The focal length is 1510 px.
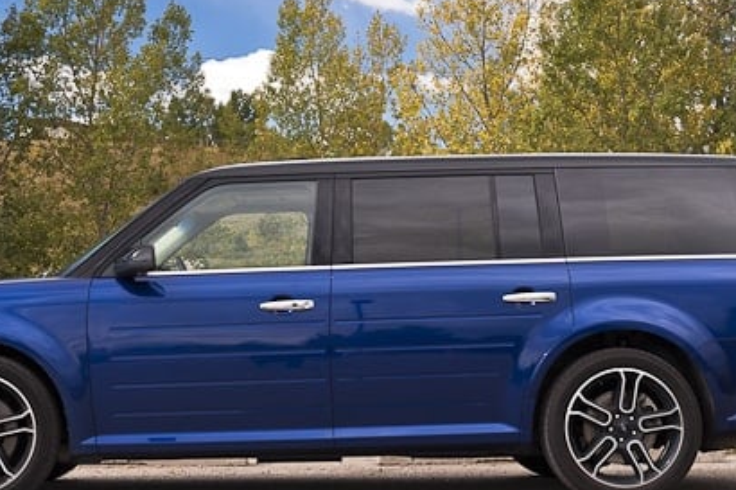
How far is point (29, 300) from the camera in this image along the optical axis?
7.88 metres

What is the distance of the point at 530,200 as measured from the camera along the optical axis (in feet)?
26.9

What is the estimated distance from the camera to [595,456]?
8023 millimetres

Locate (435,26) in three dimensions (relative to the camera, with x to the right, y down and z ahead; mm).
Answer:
(1637, -5328, 36629)

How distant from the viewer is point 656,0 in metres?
34.6

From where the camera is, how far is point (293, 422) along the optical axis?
7842 millimetres

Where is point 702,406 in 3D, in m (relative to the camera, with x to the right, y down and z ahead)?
(1.79, 0.86, 8.13)

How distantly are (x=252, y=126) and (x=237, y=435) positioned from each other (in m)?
44.6

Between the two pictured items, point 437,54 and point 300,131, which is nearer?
point 437,54

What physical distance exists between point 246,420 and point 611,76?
25429mm

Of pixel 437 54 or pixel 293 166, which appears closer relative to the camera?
pixel 293 166

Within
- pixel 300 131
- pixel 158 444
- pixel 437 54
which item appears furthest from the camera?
pixel 300 131

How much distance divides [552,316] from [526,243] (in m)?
0.44

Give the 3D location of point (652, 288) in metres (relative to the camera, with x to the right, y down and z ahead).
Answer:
(1.51, 0.23, 8.07)

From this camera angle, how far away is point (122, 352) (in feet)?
25.6

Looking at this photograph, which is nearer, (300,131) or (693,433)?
(693,433)

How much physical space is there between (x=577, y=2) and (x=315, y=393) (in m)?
26.0

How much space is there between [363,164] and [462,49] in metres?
28.4

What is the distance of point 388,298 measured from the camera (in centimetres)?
787

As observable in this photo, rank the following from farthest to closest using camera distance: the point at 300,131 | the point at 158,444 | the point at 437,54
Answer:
the point at 300,131, the point at 437,54, the point at 158,444

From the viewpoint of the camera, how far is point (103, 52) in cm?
4810

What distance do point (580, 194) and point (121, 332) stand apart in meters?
2.60

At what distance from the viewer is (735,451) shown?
1080 cm
